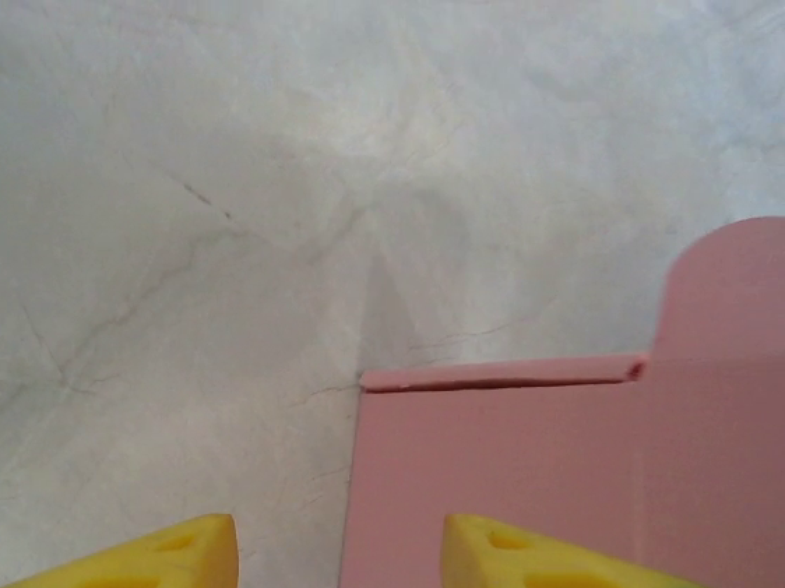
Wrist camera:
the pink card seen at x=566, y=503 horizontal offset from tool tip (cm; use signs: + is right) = 4.9
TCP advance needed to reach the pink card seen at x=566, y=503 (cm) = 2.1
